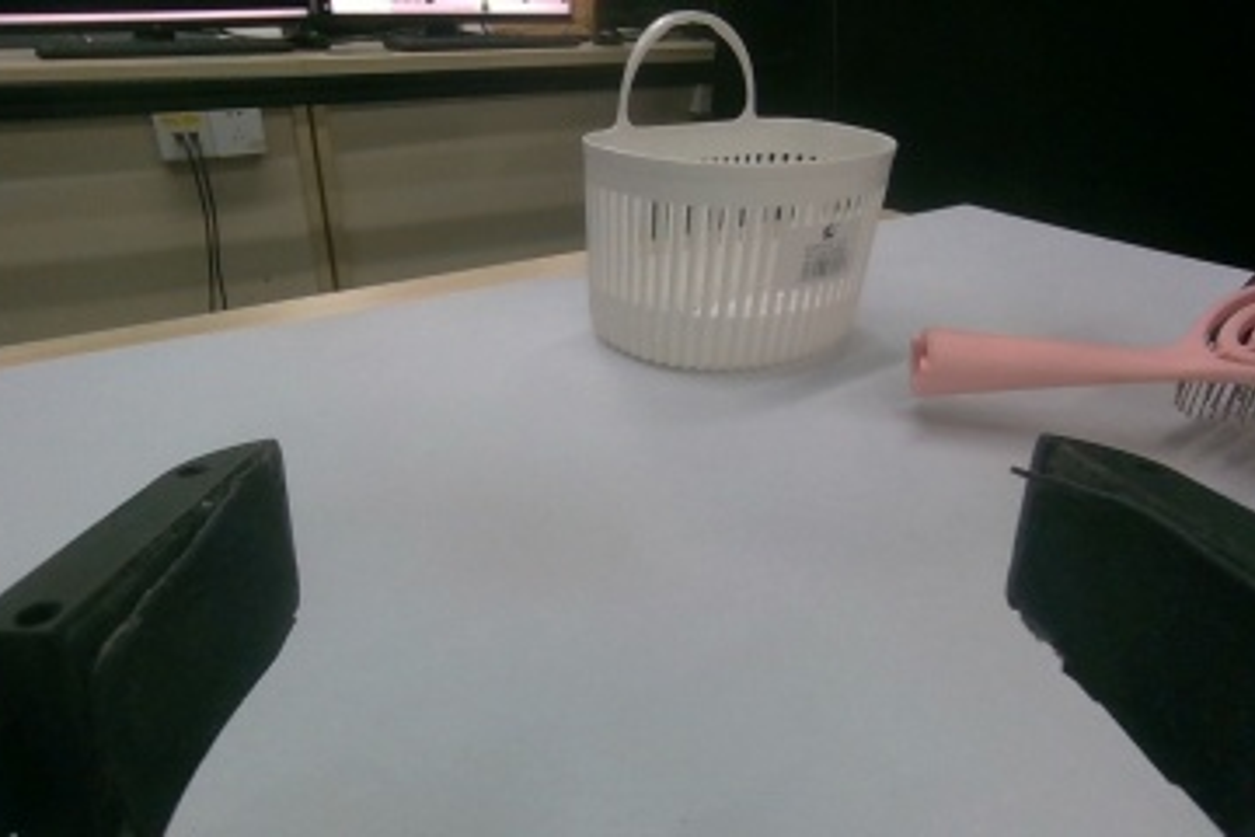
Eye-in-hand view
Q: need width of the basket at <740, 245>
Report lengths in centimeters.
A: 14.1cm.
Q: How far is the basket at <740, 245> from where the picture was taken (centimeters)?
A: 33.3cm.
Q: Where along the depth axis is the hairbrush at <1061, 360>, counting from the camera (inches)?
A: 12.0in.
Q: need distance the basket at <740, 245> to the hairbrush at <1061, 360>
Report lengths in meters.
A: 0.138m.
